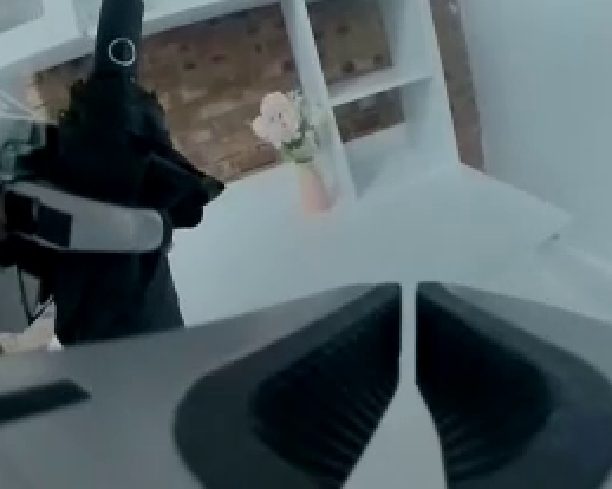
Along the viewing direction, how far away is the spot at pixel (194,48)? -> Approximately 85.5 centimetres.
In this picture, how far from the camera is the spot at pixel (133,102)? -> Approximately 22.4 centimetres.
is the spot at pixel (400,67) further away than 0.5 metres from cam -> Yes.
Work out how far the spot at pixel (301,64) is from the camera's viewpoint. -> Approximately 76.8 centimetres.
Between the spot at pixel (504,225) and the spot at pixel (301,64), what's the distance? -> Approximately 57.1 centimetres.
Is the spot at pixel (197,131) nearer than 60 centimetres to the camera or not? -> No.
